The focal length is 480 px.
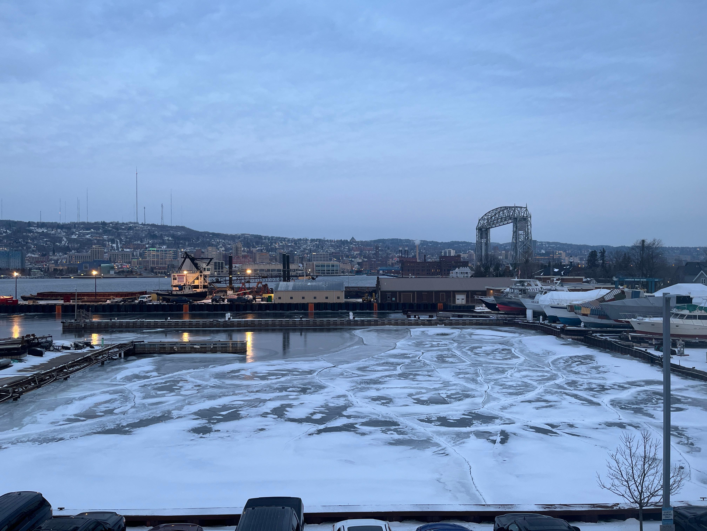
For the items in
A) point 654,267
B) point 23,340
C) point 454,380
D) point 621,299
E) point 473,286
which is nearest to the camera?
point 454,380

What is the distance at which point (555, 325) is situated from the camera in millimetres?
42062

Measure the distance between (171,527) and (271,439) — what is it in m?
6.53

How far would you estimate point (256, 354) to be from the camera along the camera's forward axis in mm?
29547

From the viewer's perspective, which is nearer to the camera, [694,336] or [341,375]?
[341,375]

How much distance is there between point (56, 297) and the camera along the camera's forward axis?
70375 mm

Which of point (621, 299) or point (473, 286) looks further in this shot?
point (473, 286)

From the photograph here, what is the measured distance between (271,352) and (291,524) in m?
23.2

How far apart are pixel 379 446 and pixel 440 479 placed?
2530mm

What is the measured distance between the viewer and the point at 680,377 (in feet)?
73.3

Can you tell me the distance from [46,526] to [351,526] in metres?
4.58

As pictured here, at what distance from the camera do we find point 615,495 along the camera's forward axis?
10.3m

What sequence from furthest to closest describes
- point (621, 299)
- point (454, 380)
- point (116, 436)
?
point (621, 299) > point (454, 380) > point (116, 436)

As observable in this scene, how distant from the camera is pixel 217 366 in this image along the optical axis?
25.6 m

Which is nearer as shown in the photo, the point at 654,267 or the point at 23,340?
the point at 23,340

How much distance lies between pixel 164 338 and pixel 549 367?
2720 centimetres

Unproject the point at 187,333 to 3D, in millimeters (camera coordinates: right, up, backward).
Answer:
(-13671, -5594, -39719)

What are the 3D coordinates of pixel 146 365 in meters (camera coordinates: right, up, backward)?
(-11.20, -5.40, -26.22)

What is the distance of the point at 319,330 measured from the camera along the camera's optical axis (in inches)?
1646

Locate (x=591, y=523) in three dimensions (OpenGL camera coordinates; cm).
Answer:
(448, -486, -912)

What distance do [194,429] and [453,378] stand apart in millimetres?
11680

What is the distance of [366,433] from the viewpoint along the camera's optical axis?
14.6 metres

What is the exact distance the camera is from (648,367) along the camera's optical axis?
2483 centimetres
